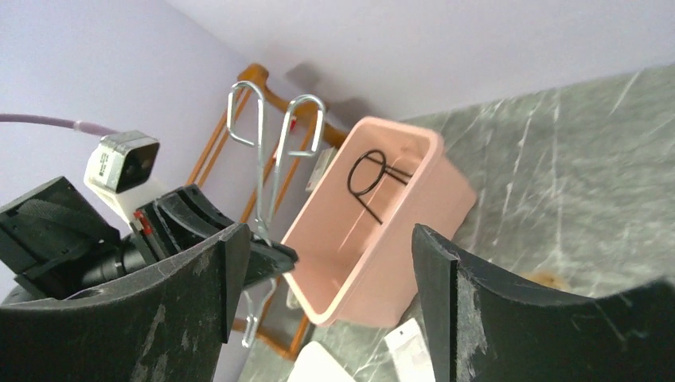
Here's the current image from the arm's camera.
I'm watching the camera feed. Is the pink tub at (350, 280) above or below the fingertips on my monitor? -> In the image, the pink tub at (350, 280) is below the fingertips.
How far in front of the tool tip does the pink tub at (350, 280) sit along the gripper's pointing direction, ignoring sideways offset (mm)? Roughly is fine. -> 104 mm more.
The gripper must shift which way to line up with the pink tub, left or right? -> I'm going with right.
